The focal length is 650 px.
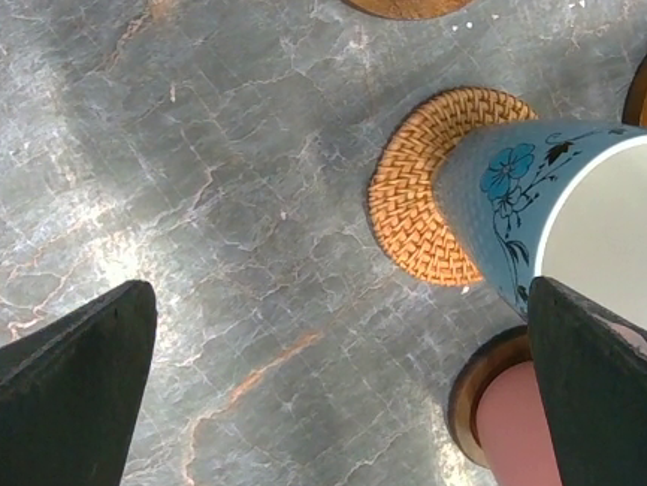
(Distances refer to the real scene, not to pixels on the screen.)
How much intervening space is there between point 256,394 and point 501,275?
14.9 centimetres

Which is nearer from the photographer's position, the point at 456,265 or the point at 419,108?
the point at 419,108

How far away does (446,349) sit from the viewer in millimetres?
345

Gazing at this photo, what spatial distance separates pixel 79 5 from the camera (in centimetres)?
24.7

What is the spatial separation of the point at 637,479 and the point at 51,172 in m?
0.240

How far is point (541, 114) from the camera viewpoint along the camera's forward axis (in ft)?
1.034

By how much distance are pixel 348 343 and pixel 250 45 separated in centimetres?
15.2

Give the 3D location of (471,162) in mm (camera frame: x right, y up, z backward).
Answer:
(61, 33, -262)

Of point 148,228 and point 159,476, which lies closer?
point 148,228

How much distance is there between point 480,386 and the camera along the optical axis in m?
0.349

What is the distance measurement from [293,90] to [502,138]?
3.62 inches

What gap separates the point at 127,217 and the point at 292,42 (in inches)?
4.03

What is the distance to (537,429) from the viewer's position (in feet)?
0.985

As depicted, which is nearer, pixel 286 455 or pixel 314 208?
pixel 314 208

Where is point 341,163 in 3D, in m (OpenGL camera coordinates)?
(0.008, 0.037, -0.296)

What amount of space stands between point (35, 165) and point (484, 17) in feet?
0.675

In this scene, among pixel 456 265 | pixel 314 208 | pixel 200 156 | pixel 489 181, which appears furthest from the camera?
pixel 456 265

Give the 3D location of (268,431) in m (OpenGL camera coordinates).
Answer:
(-0.028, -0.095, -0.333)

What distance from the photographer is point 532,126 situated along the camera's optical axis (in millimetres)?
244

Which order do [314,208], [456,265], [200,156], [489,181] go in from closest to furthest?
[489,181] < [200,156] < [314,208] < [456,265]

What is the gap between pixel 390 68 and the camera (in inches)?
11.31

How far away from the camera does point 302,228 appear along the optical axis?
0.989 ft

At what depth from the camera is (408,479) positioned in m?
0.367
